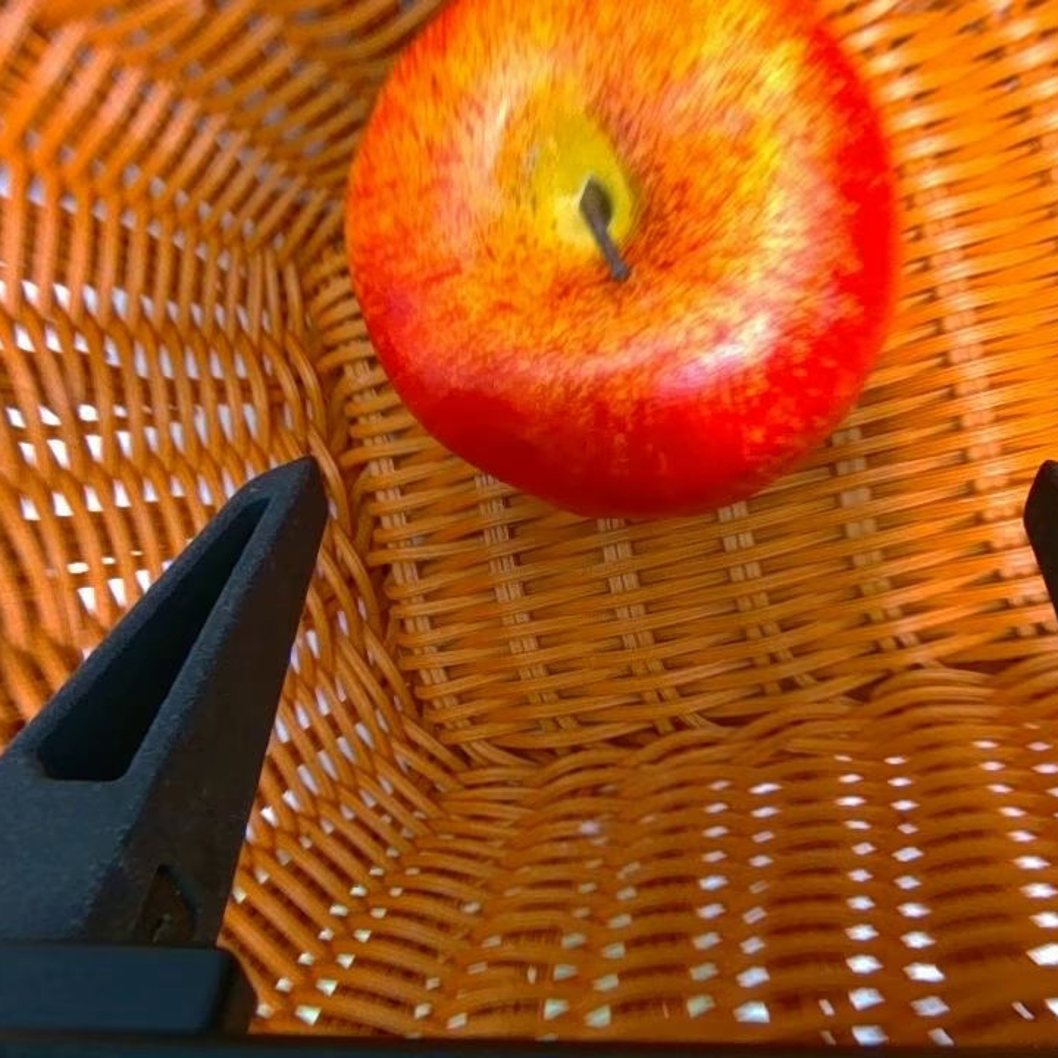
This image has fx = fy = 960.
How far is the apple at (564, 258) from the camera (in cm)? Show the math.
Actual size ≈ 7.9 cm
Edge pixels: (348, 258), (897, 258)
Size in pixels = 897 - 348 = 549 px
Depth = focal length · actual size / size in pixels = 960 · 7.9 / 549 = 13.8 cm
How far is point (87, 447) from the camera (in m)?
0.161
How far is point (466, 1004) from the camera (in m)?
0.136
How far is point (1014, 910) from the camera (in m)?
0.126
